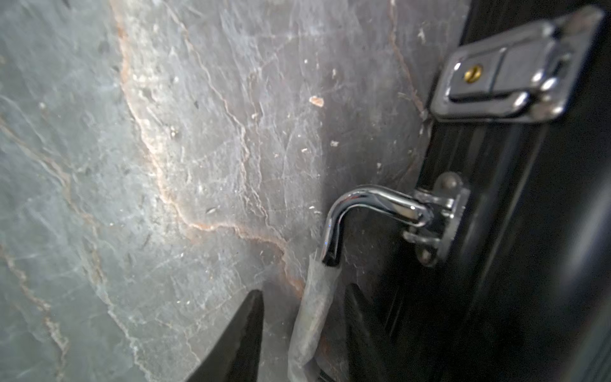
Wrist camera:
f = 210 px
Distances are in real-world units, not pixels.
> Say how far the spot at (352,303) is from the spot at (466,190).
around 5.9 cm
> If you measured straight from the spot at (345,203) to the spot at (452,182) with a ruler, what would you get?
around 4.2 cm
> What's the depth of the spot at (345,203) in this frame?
around 9.7 cm
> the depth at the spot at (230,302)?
around 10.7 cm
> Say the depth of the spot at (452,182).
around 8.2 cm
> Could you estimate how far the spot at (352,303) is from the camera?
around 8.8 cm
